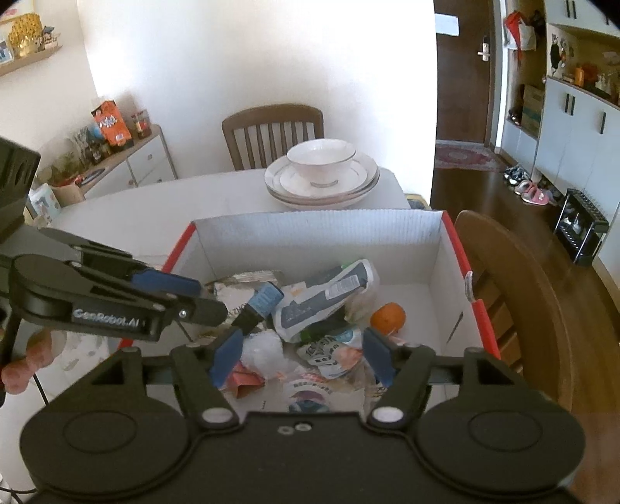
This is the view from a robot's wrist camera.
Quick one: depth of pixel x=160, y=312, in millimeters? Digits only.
137

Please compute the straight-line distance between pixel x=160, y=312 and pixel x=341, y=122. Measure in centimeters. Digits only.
122.1

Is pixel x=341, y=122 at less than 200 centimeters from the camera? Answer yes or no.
Yes

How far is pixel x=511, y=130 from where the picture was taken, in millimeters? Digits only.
1985

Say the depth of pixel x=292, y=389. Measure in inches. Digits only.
8.3

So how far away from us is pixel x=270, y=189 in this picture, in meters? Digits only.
0.479

